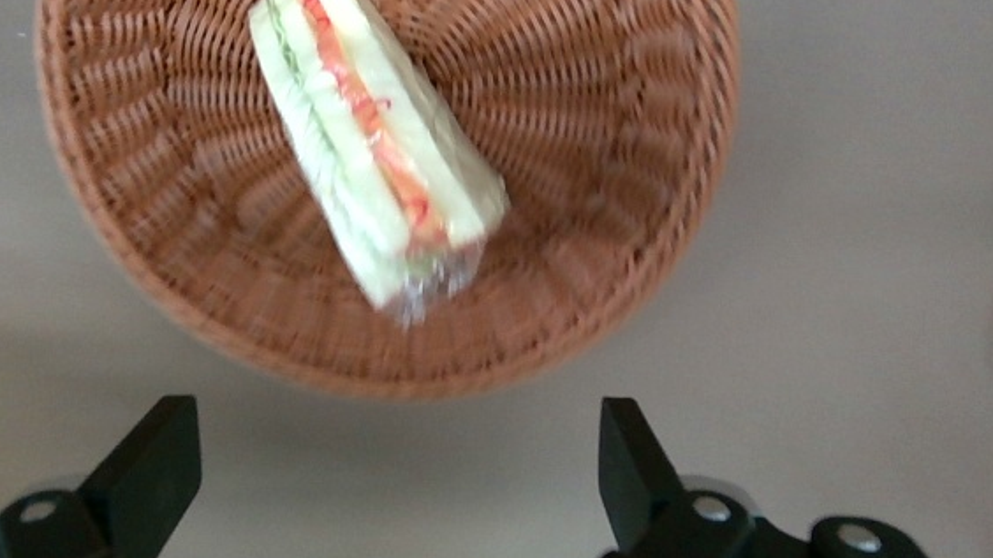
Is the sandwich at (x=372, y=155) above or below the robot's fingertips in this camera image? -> above
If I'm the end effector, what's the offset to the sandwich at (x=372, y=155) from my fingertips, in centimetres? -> left 1.7, then up 5.0, then forward 8.9
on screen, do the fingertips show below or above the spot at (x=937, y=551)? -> above
